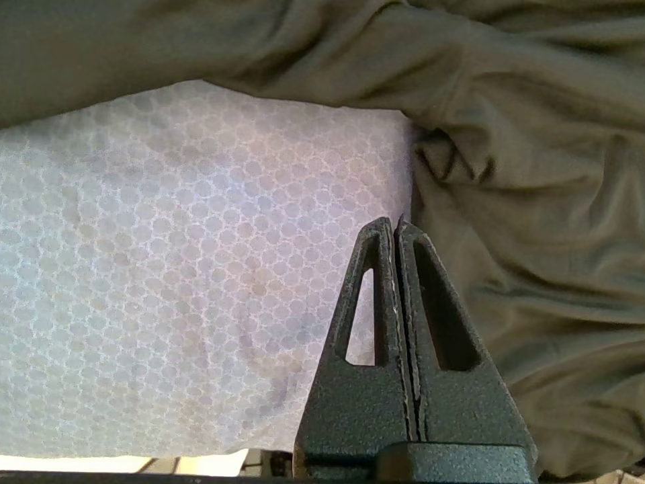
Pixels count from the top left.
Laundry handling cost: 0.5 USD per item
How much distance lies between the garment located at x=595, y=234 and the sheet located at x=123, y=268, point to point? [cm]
23.4 cm
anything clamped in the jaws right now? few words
no, jaws closed and empty
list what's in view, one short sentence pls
There's a pale patterned cloth, a wrinkled dark olive-brown cloth and a black two-finger gripper.
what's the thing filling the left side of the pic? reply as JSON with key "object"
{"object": "pale fabric with a honeycomb-like pattern"}
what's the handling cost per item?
0.5 USD
